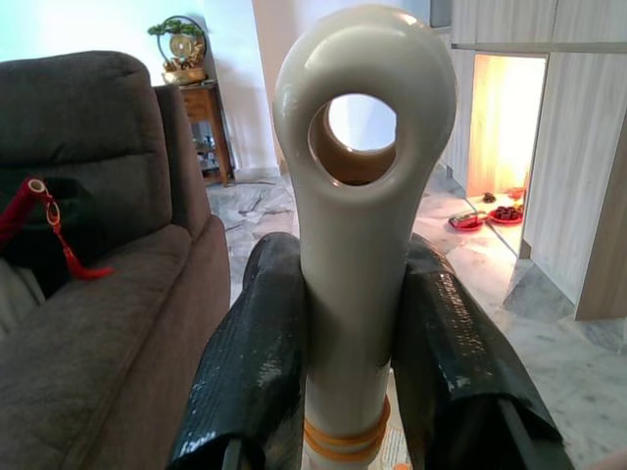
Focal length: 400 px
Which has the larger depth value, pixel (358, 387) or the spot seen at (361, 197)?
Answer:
pixel (358, 387)
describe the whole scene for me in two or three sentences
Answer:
a black gripper is holding a pale, glossy rod with a round hole through its top end, in what looks like a living room. there's a brownish-grey sofa on the left with a red tasselled item on it, and a gold ornament with greenery on a wooden stand behind it. on the right, pale cabinets have a brightly lit opening with red dishes on the floor near it.
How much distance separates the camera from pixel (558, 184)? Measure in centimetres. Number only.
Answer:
140.8
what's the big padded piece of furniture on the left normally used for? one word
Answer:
sitting
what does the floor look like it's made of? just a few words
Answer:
marble or marble-look tile
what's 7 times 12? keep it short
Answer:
it's 84
